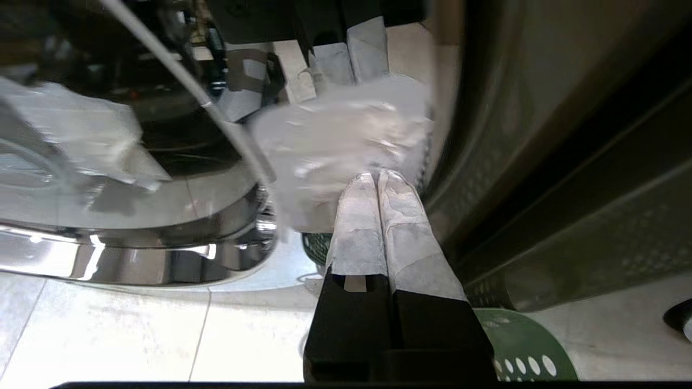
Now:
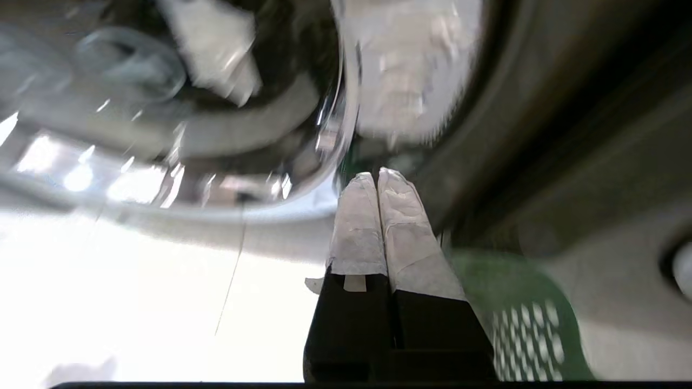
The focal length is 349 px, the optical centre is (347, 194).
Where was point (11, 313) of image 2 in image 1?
out of view
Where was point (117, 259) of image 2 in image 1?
[74, 324]
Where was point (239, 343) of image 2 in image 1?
out of view
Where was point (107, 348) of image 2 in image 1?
out of view
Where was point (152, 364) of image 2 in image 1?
out of view
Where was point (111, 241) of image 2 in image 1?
[67, 304]
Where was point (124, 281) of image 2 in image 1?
[81, 350]
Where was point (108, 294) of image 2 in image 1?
[61, 366]
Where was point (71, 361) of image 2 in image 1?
out of view
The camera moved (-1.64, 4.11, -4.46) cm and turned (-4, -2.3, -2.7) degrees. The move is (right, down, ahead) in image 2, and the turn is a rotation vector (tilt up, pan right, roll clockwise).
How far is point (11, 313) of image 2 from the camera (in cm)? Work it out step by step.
In image 1: out of view, so can't triangulate
Depth by eye ≈ 72.8 cm
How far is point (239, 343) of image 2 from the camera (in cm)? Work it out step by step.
In image 1: out of view, so can't triangulate
Depth by eye ≈ 70.1 cm
